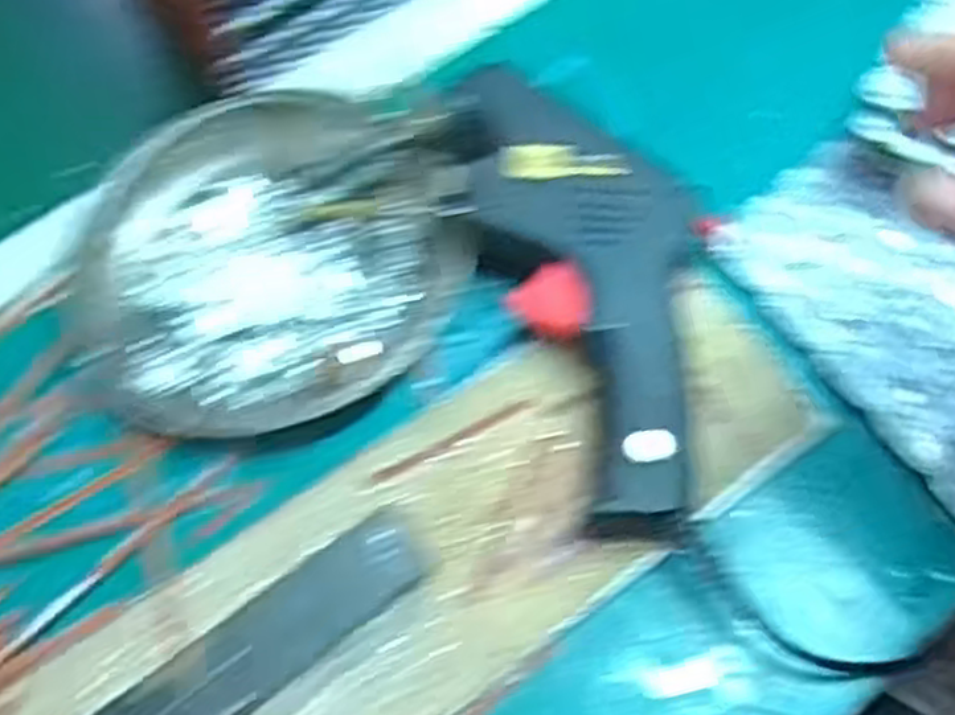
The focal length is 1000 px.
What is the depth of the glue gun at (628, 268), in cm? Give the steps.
Endpoints: (487, 65), (676, 522)
Real size ≈ 17.9 cm
Size in the image = √((676 − 487)² + (522 − 65)²) = 495 px
Depth = focal length × real size ÷ size in the image = 1000 × 17.9 ÷ 495 = 36.2 cm
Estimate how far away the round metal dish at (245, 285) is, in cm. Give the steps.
Endpoints: (67, 263), (474, 263)
Real size ≈ 15.3 cm
Size in the image = 474 − 67 = 407 px
Depth = focal length × real size ÷ size in the image = 1000 × 15.3 ÷ 407 = 37.6 cm
